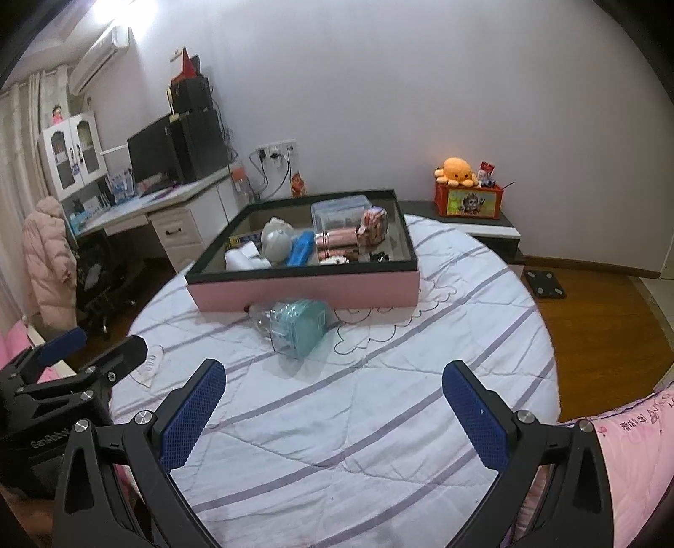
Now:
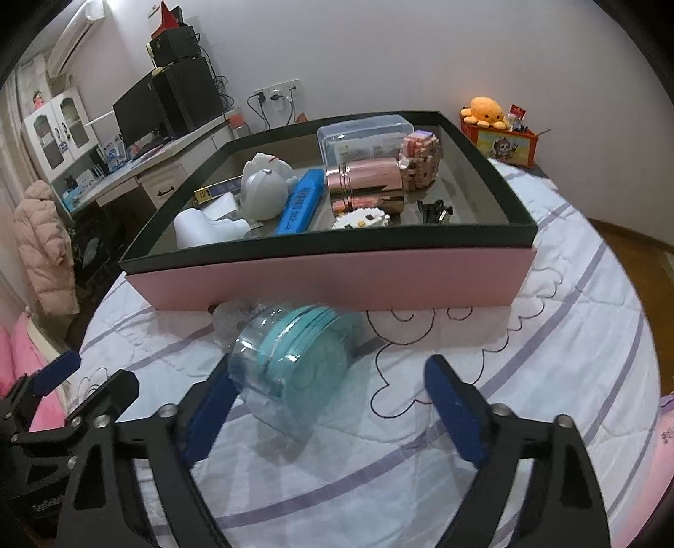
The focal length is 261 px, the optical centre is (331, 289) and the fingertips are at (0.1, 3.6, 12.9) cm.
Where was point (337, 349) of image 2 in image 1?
[317, 320]
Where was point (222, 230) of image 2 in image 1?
[255, 263]
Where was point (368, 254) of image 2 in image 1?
[335, 276]
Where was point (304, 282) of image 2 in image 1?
[302, 290]
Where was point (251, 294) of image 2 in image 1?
[271, 298]
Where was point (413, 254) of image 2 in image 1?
[354, 276]
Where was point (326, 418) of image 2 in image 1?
[310, 356]
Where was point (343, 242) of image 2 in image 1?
[323, 270]
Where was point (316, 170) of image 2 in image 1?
[309, 232]
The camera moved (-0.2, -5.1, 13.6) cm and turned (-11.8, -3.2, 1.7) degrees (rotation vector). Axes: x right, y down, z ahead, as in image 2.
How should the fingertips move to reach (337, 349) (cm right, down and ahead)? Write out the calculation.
In image 1: (317, 320)
Lens distortion: small
With the camera's turn undone = (317, 320) rotated by (11.8, 3.2, -1.7) degrees = (332, 266)
Shift in y = 266 - 349 = -83 px
Pixels from centre = 266 - 289 = -23 px
Depth = (focal length * move down - pixels from centre * move ahead) / shift = (261 * (-5.1) - (-23) * 13.6) / (-83) = (-1331.1 - (-312.8)) / (-83) = -1018.3 / (-83) = 12.3 cm
Right of the camera = (x - centre x) * depth / focal length = (337 - 331) * 12.3 / 261 = 0.3 cm
Down from the camera = (y - centre y) * depth / focal length = (349 - 289) * 12.3 / 261 = 2.8 cm
Offset = (right, down, depth) - fingertips = (0.3, 2.8, 12.3) - (0.1, 3.6, 12.9) = (0.2, -0.8, -0.6) cm
Would the fingertips close on that exact spot? yes
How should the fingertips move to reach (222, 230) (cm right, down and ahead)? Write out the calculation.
In image 1: (255, 263)
Lens distortion: too large to triangulate
Estimated depth: about 16.7 cm
Right of the camera: about -7.6 cm
Down from the camera: about -4.1 cm
Offset = (right, down, depth) - fingertips = (-7.6, -4.1, 16.7) - (0.1, 3.6, 12.9) = (-7.7, -7.7, 3.8) cm
Would the fingertips close on that exact spot? no
